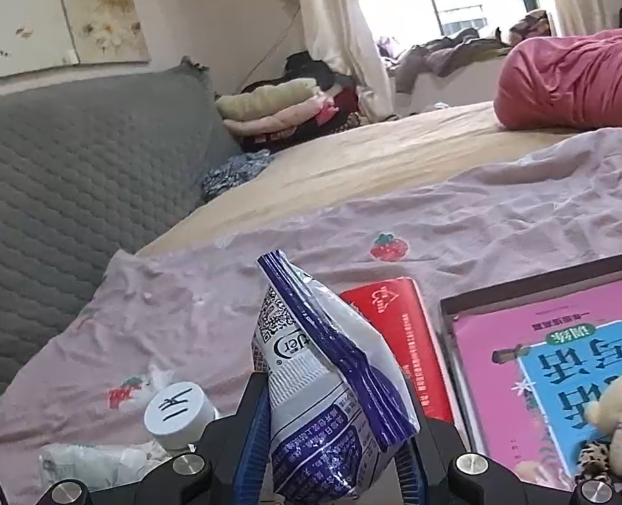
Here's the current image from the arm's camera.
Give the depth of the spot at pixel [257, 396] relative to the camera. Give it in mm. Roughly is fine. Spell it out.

one hundred three millimetres

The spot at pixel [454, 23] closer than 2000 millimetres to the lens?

nope

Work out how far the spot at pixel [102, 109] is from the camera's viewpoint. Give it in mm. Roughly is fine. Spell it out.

one thousand one hundred fifty-four millimetres

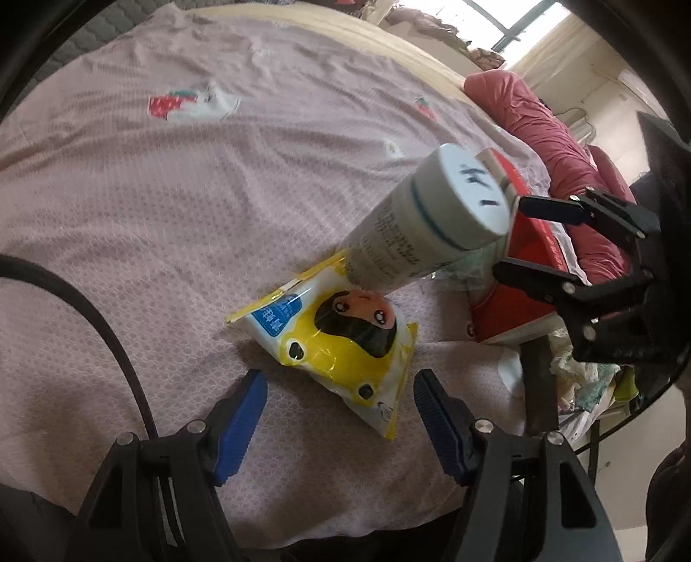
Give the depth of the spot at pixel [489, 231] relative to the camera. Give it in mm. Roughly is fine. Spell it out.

ninety-two millimetres

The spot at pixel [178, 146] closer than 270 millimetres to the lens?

yep

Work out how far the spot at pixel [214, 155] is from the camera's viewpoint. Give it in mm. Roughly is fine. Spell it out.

one hundred fifty-one millimetres

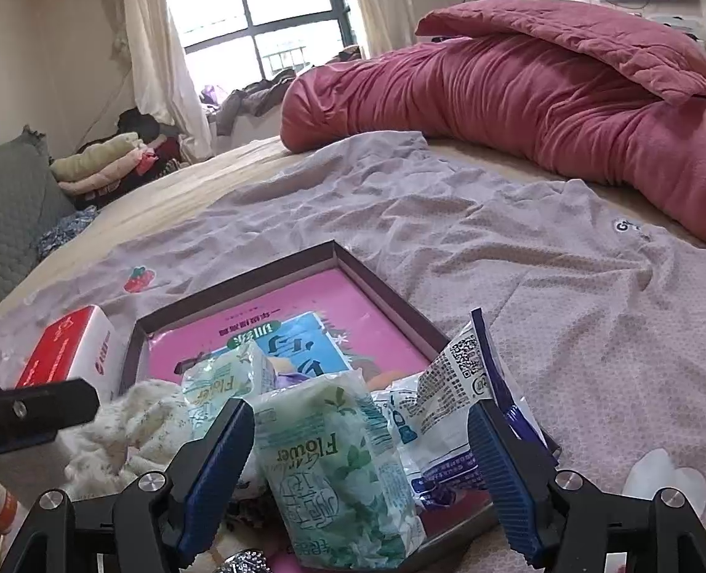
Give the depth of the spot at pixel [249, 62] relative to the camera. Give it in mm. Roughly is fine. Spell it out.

three thousand fifty-seven millimetres

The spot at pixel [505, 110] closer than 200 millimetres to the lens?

nope

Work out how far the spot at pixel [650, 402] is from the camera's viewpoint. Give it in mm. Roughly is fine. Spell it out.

one hundred sixty-seven millimetres

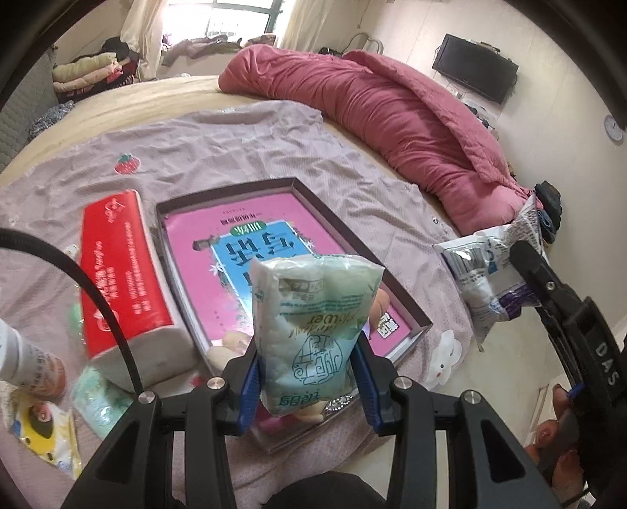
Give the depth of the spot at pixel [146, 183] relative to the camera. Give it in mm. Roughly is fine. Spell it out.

three hundred one millimetres

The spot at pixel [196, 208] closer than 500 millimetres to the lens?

yep

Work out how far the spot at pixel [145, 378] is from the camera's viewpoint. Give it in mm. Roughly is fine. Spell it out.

one hundred forty-eight millimetres

